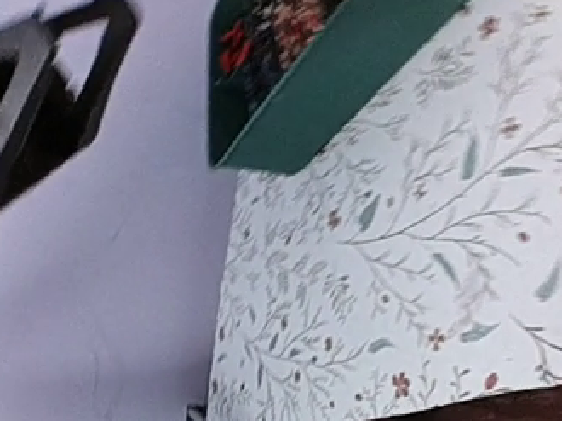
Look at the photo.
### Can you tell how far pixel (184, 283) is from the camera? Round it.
74 cm

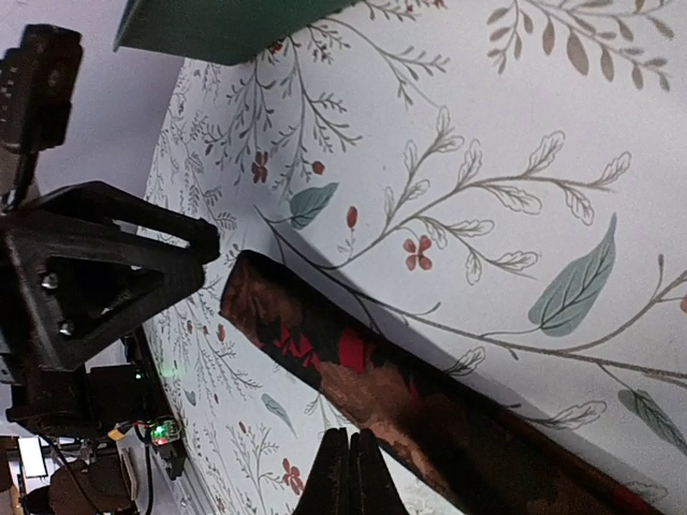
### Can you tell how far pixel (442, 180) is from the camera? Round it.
11 cm

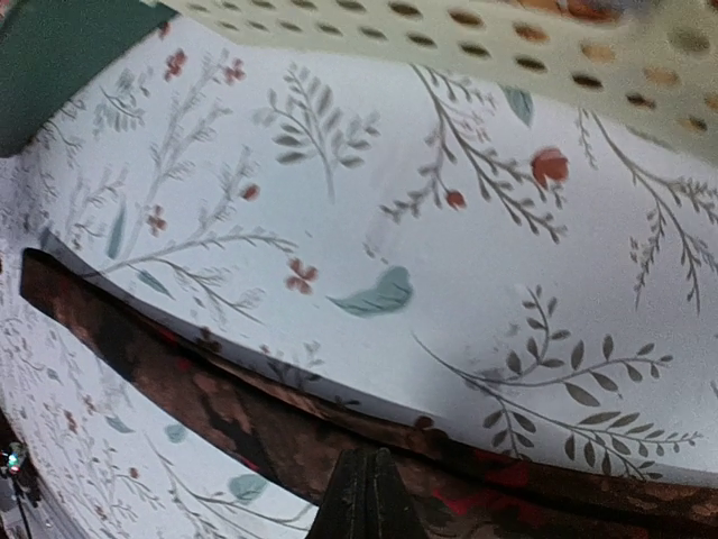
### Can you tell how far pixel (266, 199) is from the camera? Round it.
14 cm

